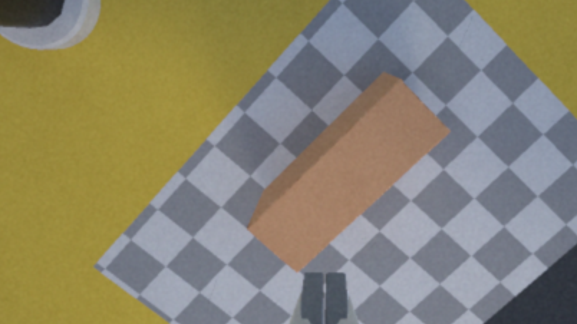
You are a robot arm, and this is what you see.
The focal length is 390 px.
Input: How far off is point <447, 155> from whoever took this picture (inches)? Reply in plain English.
Output: Somewhere near 13.7in.
Input: camera to the block seen at <345, 171> distance pls
Answer in inches. Reply in plain English.
Output: Depth: 10.8in.
Input: What's the z-distance of point <551, 17> from the camera (inches)? Reply in plain English.
Output: Close to 12.0in.
Input: Distance of point <356, 174> from the lens (inches)? Reply in plain English.
Output: Point <356, 174> sits about 10.8in away.
Input: Length of the straight line joining point <567, 148> and the block seen at <345, 171> (inches)? Reply in plain English.
Output: It's about 8.8in.
Input: Can you tell how far point <449, 40> is from the camera (inches)? Reply in plain English.
Output: I'd estimate 12.5in.
